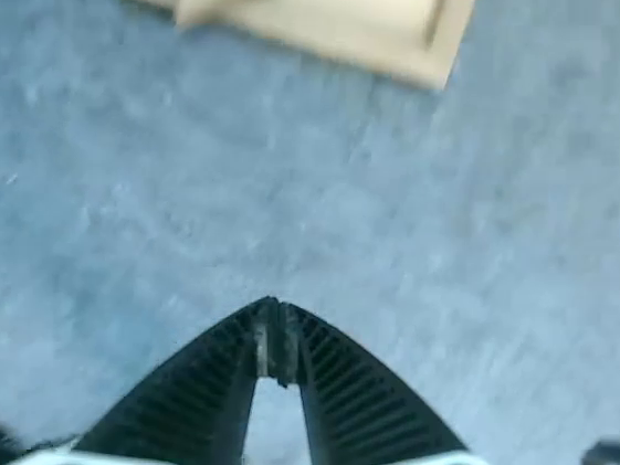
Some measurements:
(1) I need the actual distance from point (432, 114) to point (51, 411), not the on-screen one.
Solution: About 229 millimetres.
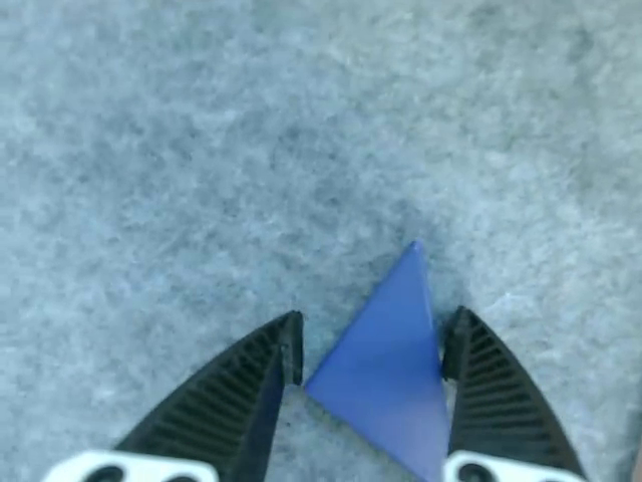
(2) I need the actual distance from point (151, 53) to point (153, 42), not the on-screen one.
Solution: About 3 millimetres.
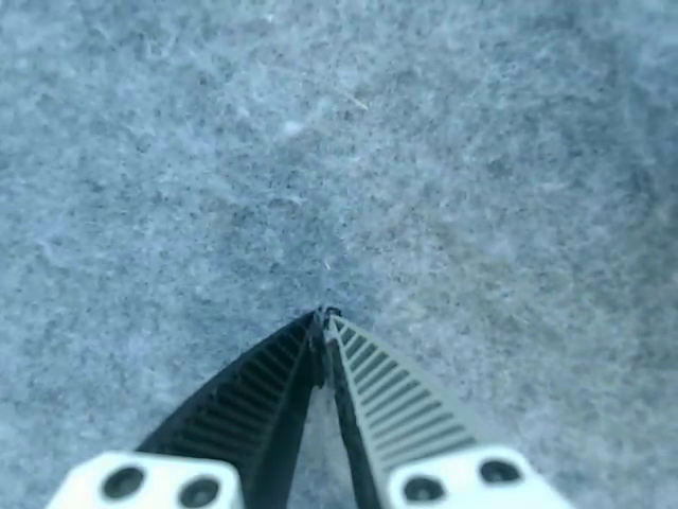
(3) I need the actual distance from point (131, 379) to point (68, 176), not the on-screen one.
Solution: About 73 millimetres.
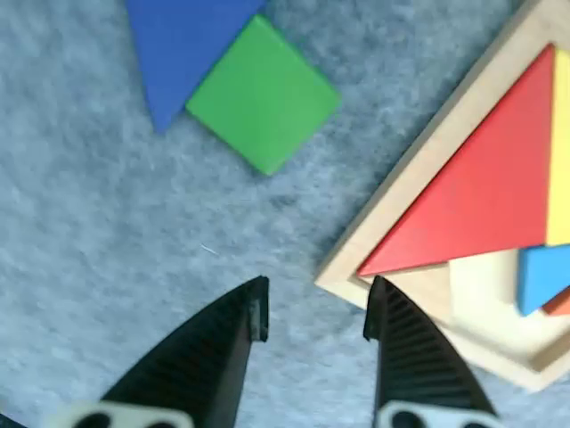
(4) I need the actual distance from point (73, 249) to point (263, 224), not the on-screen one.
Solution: About 79 millimetres.
